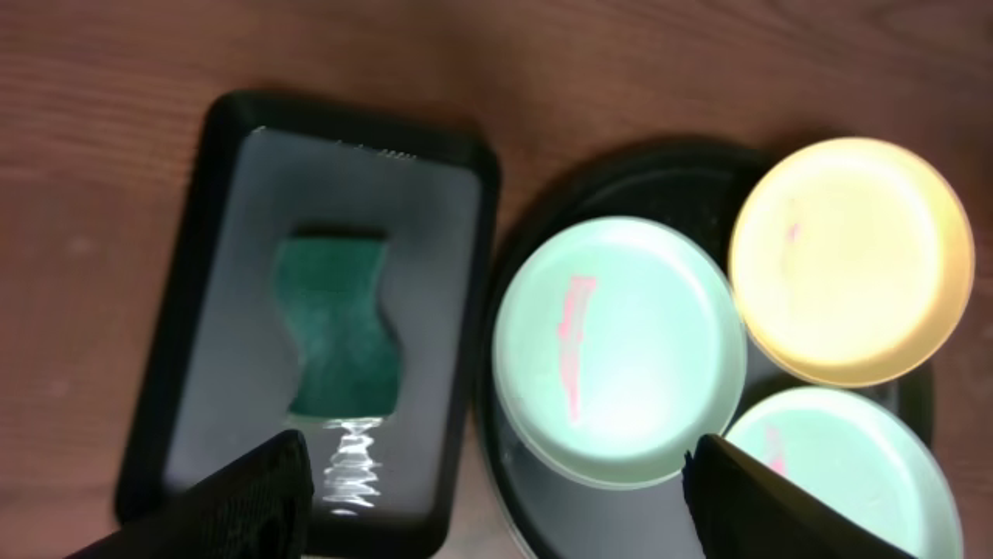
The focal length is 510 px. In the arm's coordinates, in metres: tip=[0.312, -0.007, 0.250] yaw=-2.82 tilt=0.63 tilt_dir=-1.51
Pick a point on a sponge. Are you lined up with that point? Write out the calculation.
Sponge: at (329, 266)
Spot straight below the gripper: (429, 382)
Gap right in the image ≈ -0.066 m
Gap up in the image ≈ 0.073 m
Image right, in the arm's axes = (cos(yaw), sin(yaw)) = (cos(-2.82), sin(-2.82)) = (-0.949, -0.316)
Image up, in the arm's axes = (-sin(yaw), cos(yaw)) = (0.316, -0.949)
Move = gap right · image right + gap up · image up = -0.066 · (-0.949, -0.316) + 0.073 · (0.316, -0.949) = (0.086, -0.048) m
New position = tip + move = (0.312, -0.007) + (0.086, -0.048) = (0.398, -0.055) m
Length of the move = √(0.086² + (-0.048)²) = 0.098 m
Lined up (within 0.02 m)? 0.098 ≥ 0.02, so no
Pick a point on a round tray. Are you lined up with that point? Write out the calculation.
Round tray: at (677, 184)
Spot straight below the gripper: (429, 382)
Gap right in the image ≈ 0.188 m
Gap up in the image ≈ 0.152 m
Image right, in the arm's axes = (cos(yaw), sin(yaw)) = (cos(-2.82), sin(-2.82)) = (-0.949, -0.316)
Image up, in the arm's axes = (-sin(yaw), cos(yaw)) = (0.316, -0.949)
Move = gap right · image right + gap up · image up = 0.188 · (-0.949, -0.316) + 0.152 · (0.316, -0.949) = (-0.130, -0.204) m
New position = tip + move = (0.312, -0.007) + (-0.130, -0.204) = (0.182, -0.211) m
Length of the move = √((-0.130)² + (-0.204)²) = 0.242 m
Lined up (within 0.02 m)? 0.242 ≥ 0.02, so no
